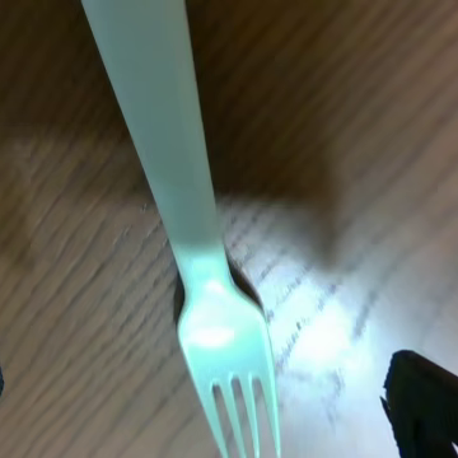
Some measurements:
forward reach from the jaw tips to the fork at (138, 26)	3 cm
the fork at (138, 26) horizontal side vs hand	left
